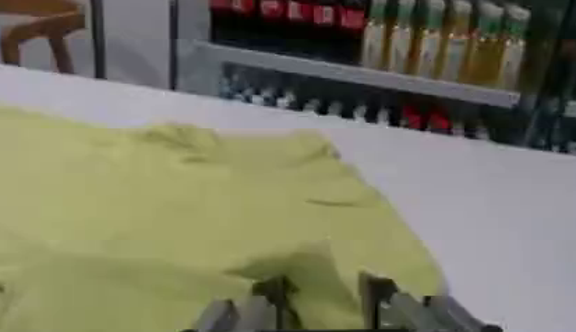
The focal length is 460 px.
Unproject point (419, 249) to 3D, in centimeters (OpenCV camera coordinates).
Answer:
(9.0, 5.7, 30.8)

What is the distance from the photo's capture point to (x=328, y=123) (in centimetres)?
55.0

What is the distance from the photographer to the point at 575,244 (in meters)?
0.340

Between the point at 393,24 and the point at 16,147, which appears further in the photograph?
the point at 393,24

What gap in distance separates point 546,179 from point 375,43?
85.1 centimetres

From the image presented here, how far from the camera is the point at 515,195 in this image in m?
0.414

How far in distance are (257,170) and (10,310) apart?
8.83 inches

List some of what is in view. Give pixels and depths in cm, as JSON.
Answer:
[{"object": "folded cloth", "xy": [112, 262], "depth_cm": 24.8}]

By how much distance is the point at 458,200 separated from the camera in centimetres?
39.2

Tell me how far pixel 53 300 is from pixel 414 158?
360mm

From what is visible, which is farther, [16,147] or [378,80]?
[378,80]

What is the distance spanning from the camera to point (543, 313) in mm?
259

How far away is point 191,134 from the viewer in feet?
1.469

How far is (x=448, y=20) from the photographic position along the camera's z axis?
1.195 meters

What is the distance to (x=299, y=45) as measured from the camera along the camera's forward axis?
4.308 ft

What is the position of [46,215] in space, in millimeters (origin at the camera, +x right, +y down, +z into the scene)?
(-158, 33, 309)

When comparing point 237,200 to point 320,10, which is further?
point 320,10

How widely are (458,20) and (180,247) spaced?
1.111 m
